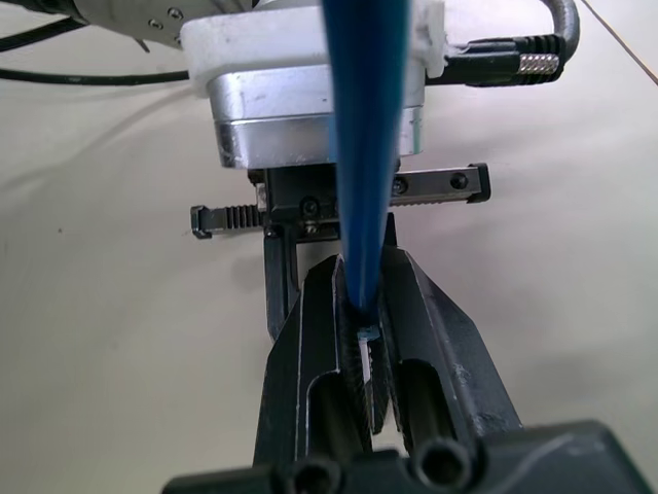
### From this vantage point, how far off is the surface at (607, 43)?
About 9.7 inches.

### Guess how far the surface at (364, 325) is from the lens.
About 3.2 inches.

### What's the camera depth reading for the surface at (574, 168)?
About 8.0 inches.

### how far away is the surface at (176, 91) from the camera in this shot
About 9.9 inches.

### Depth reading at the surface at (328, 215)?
About 4.6 inches.

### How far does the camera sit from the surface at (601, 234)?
About 7.4 inches.

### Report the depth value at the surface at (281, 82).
About 3.3 inches.

